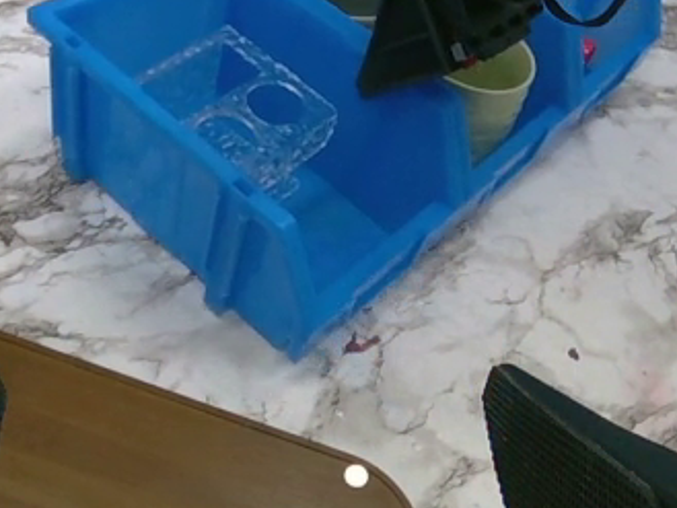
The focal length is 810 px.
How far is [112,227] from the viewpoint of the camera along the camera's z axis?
51.0 cm

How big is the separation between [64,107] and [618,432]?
1.400ft

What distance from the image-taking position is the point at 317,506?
406mm

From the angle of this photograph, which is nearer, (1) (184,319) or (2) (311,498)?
(2) (311,498)

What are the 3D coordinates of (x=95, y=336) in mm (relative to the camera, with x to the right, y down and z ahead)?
(-142, 48, 460)

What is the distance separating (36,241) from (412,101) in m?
0.247

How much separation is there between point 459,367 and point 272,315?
13.1 cm

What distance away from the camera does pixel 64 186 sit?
52.0cm

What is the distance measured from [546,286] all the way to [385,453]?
0.185m

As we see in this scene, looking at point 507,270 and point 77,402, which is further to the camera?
point 507,270

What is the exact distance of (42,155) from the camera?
1.742 feet

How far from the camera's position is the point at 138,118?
0.427 metres

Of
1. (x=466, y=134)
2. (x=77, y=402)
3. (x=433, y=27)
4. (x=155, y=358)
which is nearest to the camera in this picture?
(x=77, y=402)

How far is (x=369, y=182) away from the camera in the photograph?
0.550 m

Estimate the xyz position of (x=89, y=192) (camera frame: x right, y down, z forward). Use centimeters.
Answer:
(-16.4, -4.1, 52.2)

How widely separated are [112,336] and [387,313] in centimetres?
17.5

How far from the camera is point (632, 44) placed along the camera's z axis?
684 mm

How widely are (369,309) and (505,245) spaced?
12.7 centimetres

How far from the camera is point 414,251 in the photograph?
50.4cm

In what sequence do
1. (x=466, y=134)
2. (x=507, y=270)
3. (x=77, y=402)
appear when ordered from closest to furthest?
(x=77, y=402), (x=466, y=134), (x=507, y=270)

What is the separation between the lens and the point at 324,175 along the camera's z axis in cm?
56.9

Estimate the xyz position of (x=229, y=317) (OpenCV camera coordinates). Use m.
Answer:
(-0.067, 0.039, 0.492)

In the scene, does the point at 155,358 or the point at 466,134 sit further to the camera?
the point at 466,134
